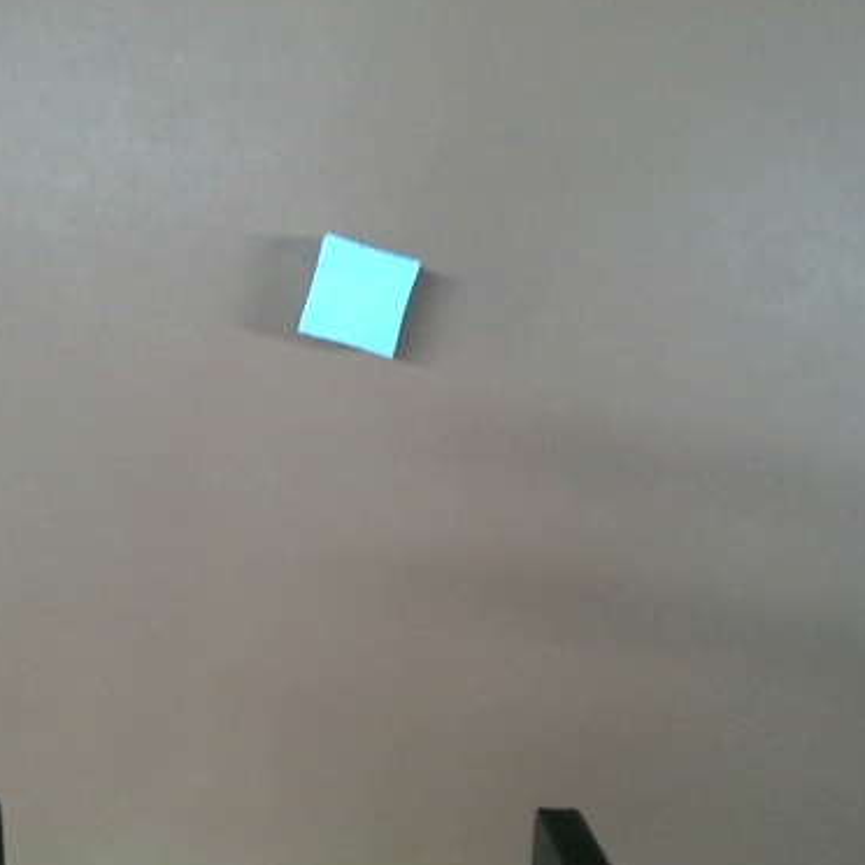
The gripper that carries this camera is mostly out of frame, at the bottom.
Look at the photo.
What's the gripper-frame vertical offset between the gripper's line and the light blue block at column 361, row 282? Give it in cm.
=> 16.9 centimetres up
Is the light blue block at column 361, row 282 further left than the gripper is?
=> No
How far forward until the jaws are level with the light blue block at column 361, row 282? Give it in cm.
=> 38.4 centimetres
